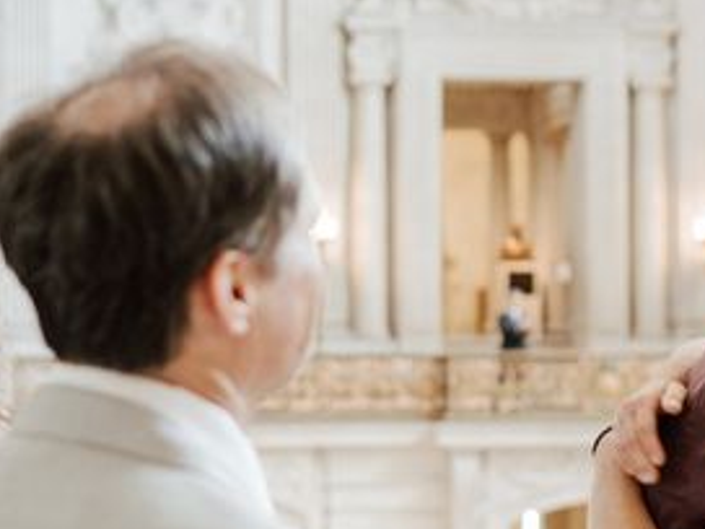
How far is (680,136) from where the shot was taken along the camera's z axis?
20979 millimetres

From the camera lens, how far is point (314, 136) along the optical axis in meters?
20.6

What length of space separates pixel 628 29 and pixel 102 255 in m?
20.0

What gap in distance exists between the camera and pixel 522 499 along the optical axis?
1800cm

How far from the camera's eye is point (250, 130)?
1.50 m

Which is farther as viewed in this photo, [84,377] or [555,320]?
[555,320]

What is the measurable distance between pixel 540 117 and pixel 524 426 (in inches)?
283

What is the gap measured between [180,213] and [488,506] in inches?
661

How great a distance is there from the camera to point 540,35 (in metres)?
20.8

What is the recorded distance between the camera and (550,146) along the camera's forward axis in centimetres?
2342

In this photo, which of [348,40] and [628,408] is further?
[348,40]

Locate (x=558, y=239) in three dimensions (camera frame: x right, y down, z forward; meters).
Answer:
(2.75, -0.33, 22.52)

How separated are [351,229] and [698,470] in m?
18.3

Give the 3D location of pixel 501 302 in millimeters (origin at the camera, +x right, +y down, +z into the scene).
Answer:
(2056, 521, 23228)

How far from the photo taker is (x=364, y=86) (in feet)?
67.6

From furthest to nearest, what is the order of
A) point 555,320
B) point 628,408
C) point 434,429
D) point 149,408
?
1. point 555,320
2. point 434,429
3. point 628,408
4. point 149,408

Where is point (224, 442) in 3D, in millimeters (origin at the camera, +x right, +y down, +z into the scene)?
(-114, 158, 1488)

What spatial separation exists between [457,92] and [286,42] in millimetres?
4817

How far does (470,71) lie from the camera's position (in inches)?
813

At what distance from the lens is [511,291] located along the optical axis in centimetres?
2158

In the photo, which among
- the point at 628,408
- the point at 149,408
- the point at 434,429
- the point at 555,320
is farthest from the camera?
the point at 555,320

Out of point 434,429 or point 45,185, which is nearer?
point 45,185

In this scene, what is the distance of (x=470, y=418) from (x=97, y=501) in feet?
55.0
